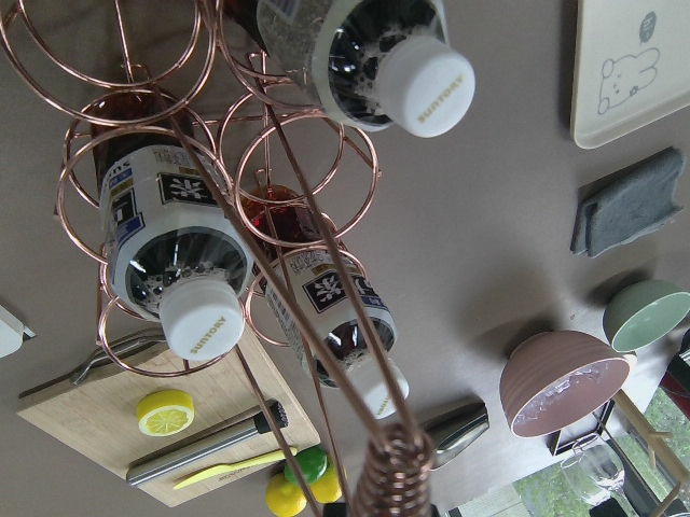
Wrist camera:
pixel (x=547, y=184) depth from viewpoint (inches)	21.4
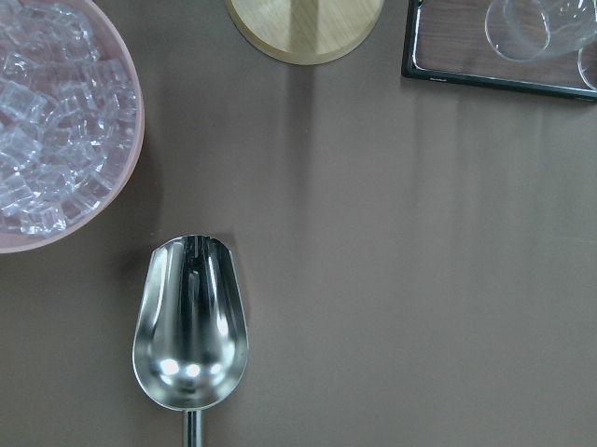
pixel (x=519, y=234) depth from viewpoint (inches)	16.7
